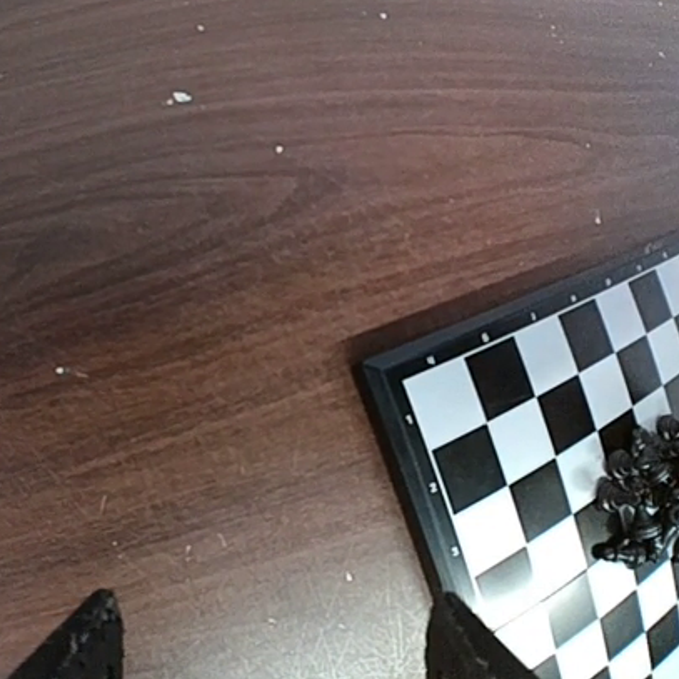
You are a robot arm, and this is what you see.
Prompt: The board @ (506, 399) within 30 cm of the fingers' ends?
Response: Yes

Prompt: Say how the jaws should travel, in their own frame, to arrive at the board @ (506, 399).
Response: 10.7 cm to the right, 4.2 cm down and 14.7 cm forward

